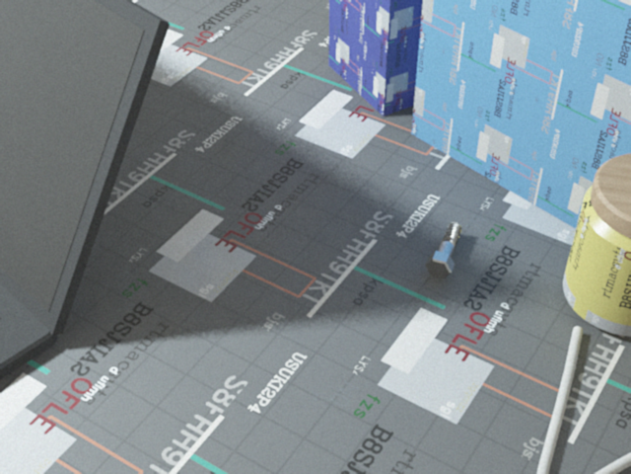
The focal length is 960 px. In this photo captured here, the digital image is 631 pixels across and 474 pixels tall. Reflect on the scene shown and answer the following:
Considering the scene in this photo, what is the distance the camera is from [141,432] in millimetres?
551

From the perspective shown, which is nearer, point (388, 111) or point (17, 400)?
point (17, 400)

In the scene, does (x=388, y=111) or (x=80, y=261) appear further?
(x=388, y=111)

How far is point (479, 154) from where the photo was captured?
0.709 metres

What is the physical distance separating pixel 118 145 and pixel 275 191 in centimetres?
17.6

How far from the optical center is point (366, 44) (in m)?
0.754

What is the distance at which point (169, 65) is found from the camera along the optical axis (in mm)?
825

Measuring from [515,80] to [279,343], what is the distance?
237 millimetres

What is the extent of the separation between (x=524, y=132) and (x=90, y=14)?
30.0 centimetres

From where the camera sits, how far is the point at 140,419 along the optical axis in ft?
1.829

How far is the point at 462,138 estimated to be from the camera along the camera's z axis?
0.714 metres

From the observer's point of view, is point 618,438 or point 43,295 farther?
point 43,295

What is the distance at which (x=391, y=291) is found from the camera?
63.1 centimetres

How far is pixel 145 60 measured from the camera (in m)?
0.535

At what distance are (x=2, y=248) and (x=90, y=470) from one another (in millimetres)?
166

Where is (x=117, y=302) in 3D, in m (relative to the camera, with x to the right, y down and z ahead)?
(-0.128, 0.042, 0.624)

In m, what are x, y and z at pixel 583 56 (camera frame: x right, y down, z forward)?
(0.166, -0.111, 0.598)

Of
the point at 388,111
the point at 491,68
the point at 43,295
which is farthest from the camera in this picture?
the point at 388,111

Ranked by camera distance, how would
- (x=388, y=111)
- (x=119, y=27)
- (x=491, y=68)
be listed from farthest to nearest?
(x=388, y=111), (x=491, y=68), (x=119, y=27)

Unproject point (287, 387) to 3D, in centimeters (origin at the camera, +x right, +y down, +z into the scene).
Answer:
(-1.7, 8.9, 57.4)

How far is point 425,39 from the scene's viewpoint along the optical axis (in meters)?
0.692

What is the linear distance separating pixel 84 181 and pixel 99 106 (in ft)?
0.148

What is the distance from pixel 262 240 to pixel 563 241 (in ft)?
0.682
